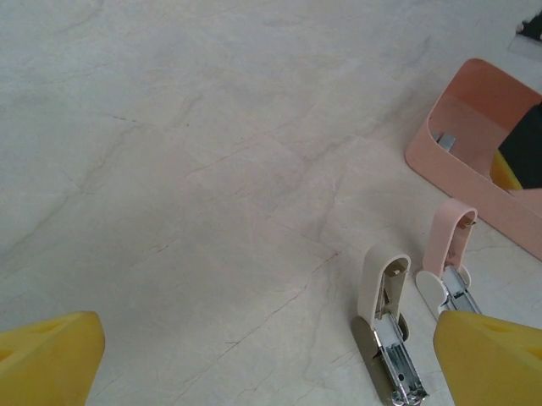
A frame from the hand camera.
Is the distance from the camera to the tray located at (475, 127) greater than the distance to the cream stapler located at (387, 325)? yes
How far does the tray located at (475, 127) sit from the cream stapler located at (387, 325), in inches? 9.4
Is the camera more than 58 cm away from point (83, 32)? no
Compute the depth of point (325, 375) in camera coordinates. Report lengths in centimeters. 21.5
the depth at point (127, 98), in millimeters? 274
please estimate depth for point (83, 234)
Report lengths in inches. 8.8
